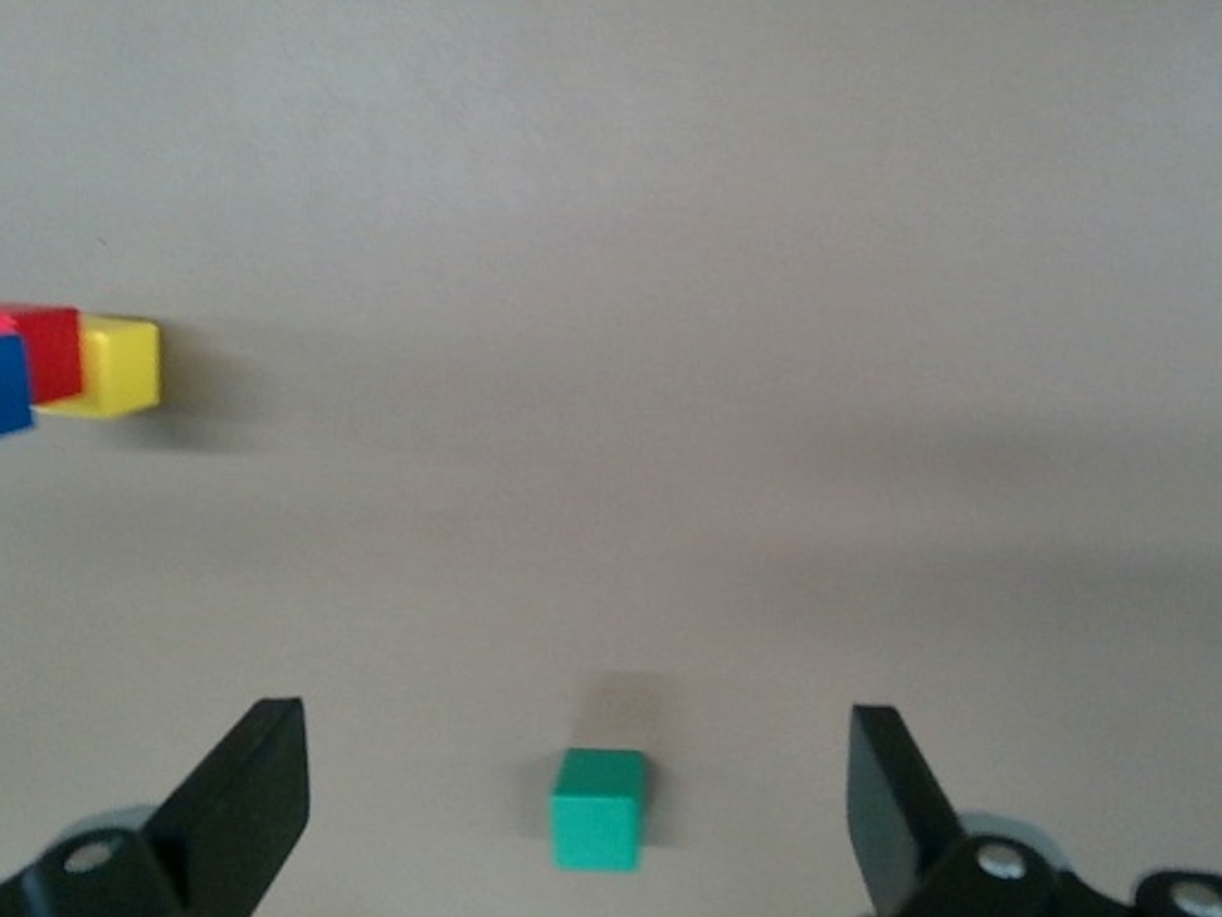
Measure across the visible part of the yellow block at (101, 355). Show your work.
True size ≈ 5.7 cm
Endpoints: (96, 418), (105, 318)
Apparent size = √((105 − 96)² + (418 − 318)²) = 100 px
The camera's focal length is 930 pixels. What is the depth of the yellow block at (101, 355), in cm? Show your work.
Depth = focal length × true size ÷ apparent size = 930 × 5.7 ÷ 100 = 53.0 cm
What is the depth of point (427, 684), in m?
0.58
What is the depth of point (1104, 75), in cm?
47.6
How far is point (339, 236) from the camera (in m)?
0.53
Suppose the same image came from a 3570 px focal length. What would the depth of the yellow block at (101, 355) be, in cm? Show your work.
Depth = focal length × true size ÷ apparent size = 3570 × 5.7 ÷ 100 = 203.5 cm
